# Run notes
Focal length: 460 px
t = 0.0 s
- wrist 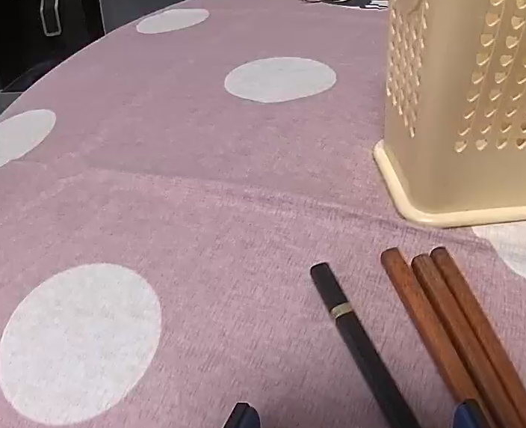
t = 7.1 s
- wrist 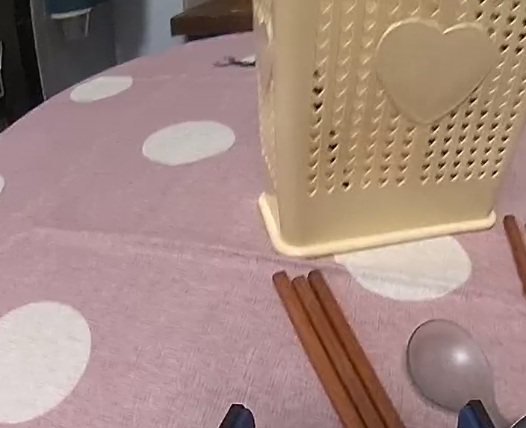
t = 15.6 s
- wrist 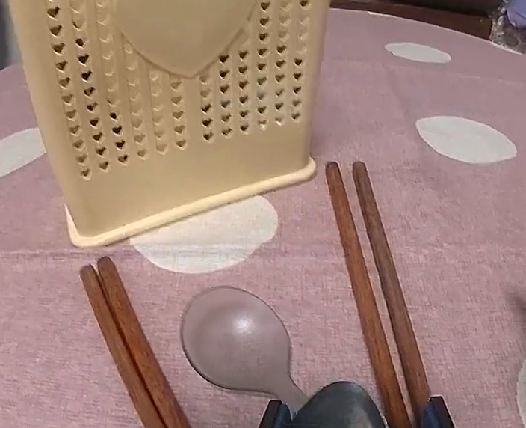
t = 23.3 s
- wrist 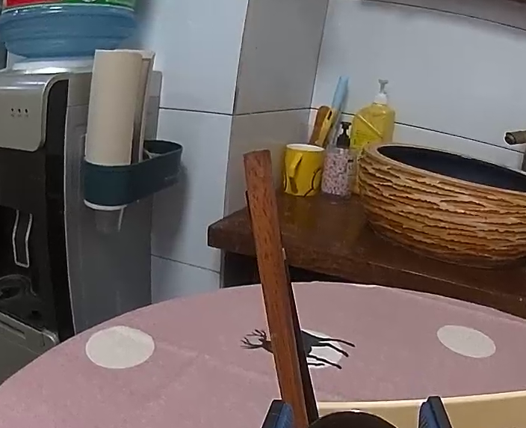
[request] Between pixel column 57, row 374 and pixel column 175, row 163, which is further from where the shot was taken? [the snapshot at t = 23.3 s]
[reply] Pixel column 175, row 163 lies farther out.
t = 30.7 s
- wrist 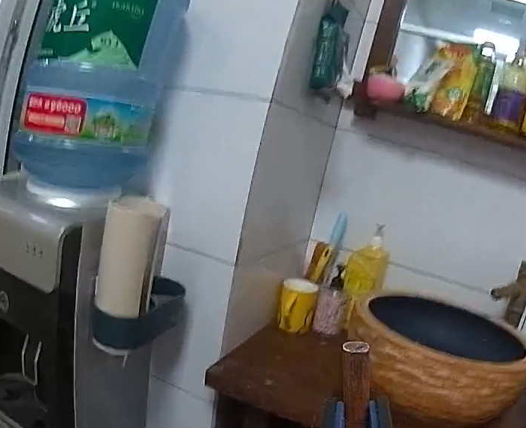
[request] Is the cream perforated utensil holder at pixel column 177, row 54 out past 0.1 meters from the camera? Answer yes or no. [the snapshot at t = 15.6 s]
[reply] Yes
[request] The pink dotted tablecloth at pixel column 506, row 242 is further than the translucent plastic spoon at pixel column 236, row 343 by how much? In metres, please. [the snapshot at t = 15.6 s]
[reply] That's about 0.044 meters.
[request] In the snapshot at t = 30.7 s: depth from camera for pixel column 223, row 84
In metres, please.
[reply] It's roughly 0.821 meters from the lens.
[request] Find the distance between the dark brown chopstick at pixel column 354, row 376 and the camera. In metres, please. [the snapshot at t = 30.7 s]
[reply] It's 0.112 meters away.
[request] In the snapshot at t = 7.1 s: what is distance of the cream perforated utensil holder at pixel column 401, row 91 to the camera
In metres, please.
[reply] 0.182 meters.
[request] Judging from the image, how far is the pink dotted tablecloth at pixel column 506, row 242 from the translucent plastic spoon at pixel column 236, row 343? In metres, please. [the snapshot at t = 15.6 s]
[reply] Looks like 0.138 meters.
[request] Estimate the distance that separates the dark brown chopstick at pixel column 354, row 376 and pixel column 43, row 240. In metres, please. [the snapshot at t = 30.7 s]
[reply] My estimate is 0.628 meters.
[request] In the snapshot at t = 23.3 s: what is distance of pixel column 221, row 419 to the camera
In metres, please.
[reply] 0.338 meters.
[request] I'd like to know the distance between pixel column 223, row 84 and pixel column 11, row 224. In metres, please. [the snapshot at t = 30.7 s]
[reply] Roughly 0.437 meters.
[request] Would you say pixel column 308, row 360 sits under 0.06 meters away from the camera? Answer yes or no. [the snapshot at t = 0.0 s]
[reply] No
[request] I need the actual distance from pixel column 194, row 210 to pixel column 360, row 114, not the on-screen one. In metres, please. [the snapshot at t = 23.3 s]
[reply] Approximately 0.440 meters.
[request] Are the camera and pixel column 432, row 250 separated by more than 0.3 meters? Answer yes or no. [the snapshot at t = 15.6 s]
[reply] No
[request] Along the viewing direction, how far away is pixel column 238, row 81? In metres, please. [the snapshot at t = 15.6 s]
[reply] Roughly 0.196 meters from the viewpoint.
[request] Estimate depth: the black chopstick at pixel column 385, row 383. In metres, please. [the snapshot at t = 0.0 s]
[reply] About 0.126 meters from the camera.
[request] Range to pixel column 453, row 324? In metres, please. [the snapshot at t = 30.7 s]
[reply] The depth is 0.941 meters.
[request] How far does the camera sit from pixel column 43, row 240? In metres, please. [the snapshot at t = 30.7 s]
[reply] Depth: 0.631 meters.
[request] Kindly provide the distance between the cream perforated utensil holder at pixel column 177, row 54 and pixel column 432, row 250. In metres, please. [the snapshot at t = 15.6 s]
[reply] I get 0.139 meters.
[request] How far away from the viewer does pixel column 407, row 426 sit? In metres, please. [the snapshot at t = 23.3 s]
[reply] Close to 0.151 meters.
